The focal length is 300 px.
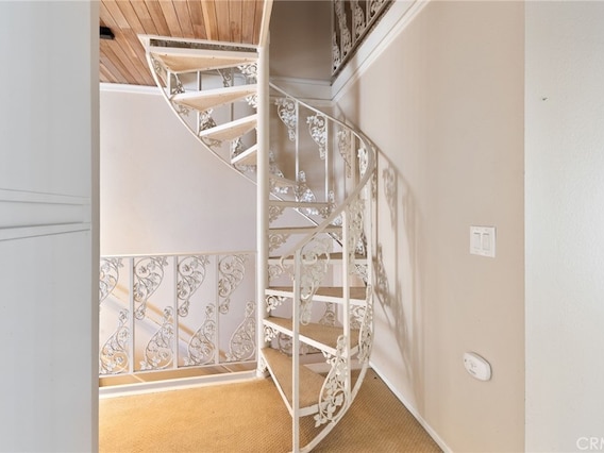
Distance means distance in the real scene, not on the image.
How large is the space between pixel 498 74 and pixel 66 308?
1620 millimetres

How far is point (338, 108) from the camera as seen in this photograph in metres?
3.20

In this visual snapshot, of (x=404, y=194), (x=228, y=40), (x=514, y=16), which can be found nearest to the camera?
(x=514, y=16)

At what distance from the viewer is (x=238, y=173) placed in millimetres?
3253

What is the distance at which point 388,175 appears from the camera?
210 centimetres

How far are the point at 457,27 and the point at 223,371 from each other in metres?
3.37

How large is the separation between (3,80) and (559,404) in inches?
70.2

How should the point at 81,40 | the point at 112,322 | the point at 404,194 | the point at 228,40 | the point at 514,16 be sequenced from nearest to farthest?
the point at 81,40 → the point at 514,16 → the point at 404,194 → the point at 228,40 → the point at 112,322

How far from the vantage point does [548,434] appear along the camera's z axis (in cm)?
108

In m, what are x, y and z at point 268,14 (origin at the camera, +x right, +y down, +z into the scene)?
(-0.21, -1.35, 1.93)

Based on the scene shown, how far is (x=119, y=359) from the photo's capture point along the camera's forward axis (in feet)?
7.64

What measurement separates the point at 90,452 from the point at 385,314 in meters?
1.77

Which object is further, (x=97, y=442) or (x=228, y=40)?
(x=228, y=40)

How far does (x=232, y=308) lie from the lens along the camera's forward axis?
323 centimetres

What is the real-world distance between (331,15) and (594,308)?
3.64 meters

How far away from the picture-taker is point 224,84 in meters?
2.80

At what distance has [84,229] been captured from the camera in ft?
2.73

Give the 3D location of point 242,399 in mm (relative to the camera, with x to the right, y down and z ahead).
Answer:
(-397, 1167, 2051)

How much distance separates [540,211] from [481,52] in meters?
0.71

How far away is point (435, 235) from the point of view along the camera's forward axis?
62.2 inches

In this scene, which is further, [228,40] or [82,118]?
[228,40]

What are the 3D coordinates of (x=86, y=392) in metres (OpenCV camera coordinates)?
(-0.59, 0.45, 0.83)

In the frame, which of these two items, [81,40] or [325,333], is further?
[325,333]
